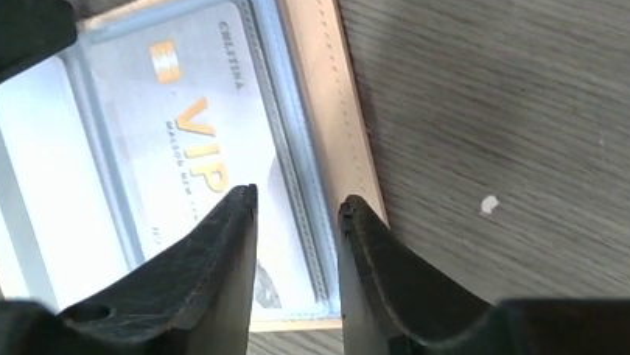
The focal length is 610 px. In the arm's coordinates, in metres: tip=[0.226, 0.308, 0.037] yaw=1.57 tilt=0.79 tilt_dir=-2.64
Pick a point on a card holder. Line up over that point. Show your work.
Card holder: at (212, 86)
Going straight down, the gripper lands at: (318, 191)
Gap right in the image ≈ -0.031 m
Gap up in the image ≈ 0.026 m
Image right, in the arm's axes = (cos(yaw), sin(yaw)) = (cos(1.57), sin(1.57)) = (0.001, 1.000)
Image up, in the arm's axes = (-sin(yaw), cos(yaw)) = (-1.000, 0.001)
Move = gap right × image right + gap up × image up = -0.031 × (0.001, 1.000) + 0.026 × (-1.000, 0.001) = (-0.026, -0.031) m
Goal = tip + move = (0.226, 0.308) + (-0.026, -0.031) = (0.200, 0.277) m
Length of the move = √((-0.026)² + (-0.031)²) = 0.040 m
Lined up before the move (within 0.02 m)? 0.040 ≥ 0.02, so no
